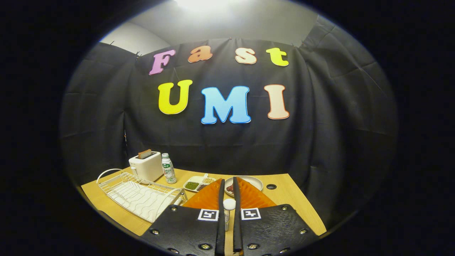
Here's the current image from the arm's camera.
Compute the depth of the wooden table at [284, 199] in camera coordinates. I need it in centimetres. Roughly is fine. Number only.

40

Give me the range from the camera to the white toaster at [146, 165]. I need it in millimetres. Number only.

468

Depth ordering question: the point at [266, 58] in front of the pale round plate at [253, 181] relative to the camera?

no

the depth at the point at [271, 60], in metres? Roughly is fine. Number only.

0.77

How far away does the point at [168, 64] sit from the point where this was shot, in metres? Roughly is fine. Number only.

0.79

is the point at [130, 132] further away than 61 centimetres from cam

yes

